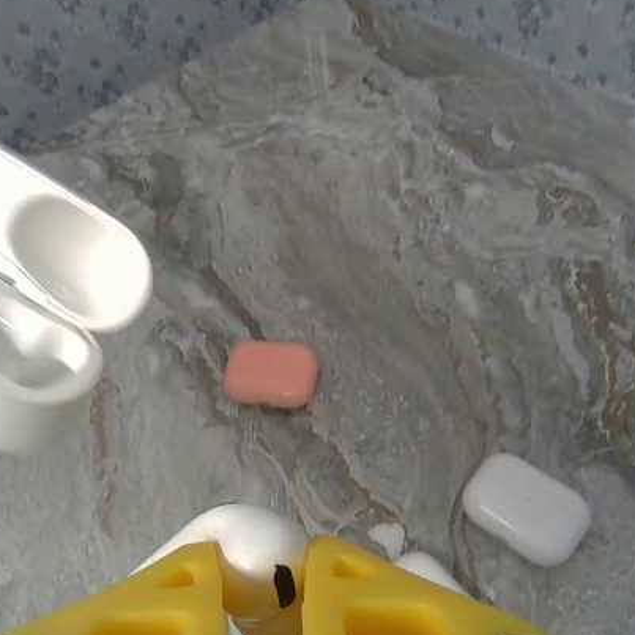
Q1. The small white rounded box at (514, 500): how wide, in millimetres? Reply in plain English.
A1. The small white rounded box at (514, 500) has a width of 41mm.

